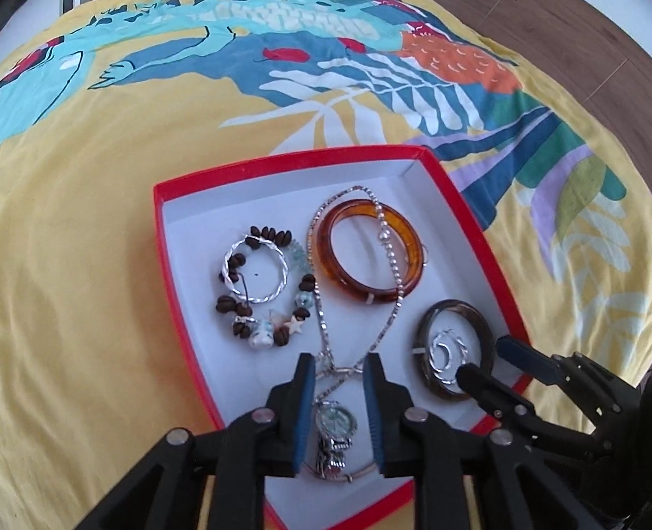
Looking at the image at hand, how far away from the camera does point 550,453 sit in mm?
76

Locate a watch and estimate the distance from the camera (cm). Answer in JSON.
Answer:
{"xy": [336, 427], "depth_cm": 13.7}

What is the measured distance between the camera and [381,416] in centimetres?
7.9

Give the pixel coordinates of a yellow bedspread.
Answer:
(89, 300)

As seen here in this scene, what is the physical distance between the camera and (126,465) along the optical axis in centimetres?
9.4

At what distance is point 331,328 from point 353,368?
1.06 inches

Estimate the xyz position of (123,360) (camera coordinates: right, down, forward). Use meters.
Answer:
(-0.112, 0.049, 0.120)

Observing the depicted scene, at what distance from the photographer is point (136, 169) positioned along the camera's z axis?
6.57 inches

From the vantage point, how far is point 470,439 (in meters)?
0.066

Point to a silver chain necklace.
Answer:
(392,254)

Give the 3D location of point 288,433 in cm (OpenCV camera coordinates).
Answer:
(-1.1, 4.8, 7.1)

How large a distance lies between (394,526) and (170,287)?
0.187m

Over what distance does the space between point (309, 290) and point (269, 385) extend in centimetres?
6.0

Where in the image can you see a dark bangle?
[482,323]

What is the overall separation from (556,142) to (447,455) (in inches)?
18.64

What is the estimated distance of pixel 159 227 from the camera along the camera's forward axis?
0.124m

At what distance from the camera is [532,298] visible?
0.717 feet

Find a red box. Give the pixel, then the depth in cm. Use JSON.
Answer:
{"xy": [463, 221], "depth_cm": 20.1}

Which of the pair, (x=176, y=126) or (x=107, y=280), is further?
(x=176, y=126)

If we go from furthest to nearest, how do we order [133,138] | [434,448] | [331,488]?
1. [133,138]
2. [331,488]
3. [434,448]

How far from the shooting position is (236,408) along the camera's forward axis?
130 millimetres

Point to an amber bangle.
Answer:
(339, 272)
